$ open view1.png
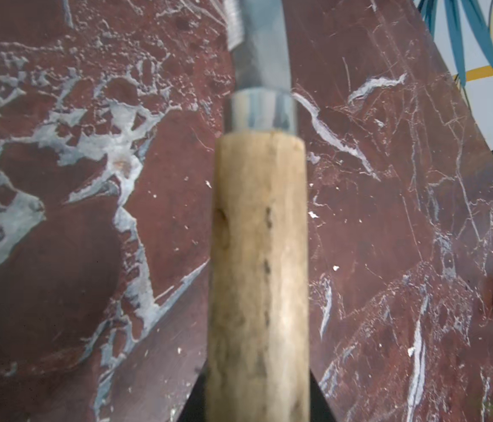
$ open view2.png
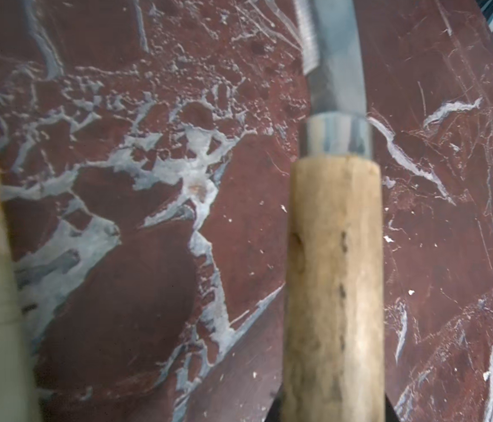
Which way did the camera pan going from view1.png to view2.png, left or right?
left
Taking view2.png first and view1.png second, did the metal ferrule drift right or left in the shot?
left
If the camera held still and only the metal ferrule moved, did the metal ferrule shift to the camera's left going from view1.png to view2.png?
no
